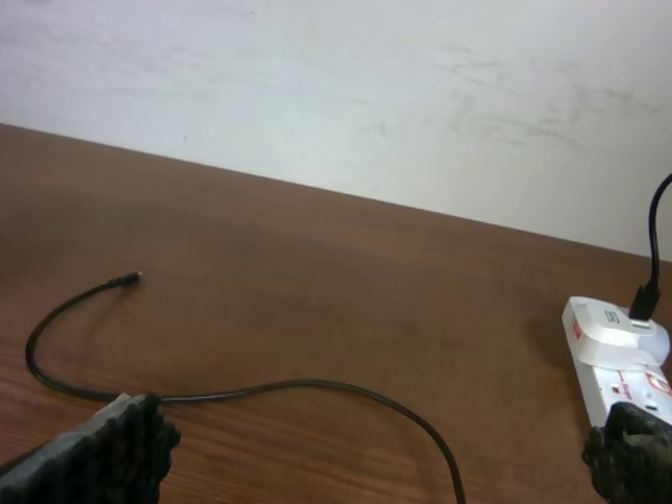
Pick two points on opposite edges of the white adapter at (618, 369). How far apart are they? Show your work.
Real size ≈ 6.5 cm
Opposite edges: (579, 380), (665, 357)
Apparent size = √((665 − 579)² + (380 − 357)²) = 89 px
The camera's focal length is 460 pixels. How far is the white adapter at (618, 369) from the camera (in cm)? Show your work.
Depth = focal length × real size / apparent size = 460 × 6.5 / 89 = 33.6 cm
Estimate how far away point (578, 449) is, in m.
0.313
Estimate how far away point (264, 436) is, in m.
0.283
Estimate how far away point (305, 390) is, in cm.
32.0
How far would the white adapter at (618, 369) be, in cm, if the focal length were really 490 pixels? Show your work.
Depth = focal length × real size / apparent size = 490 × 6.5 / 89 = 35.8 cm
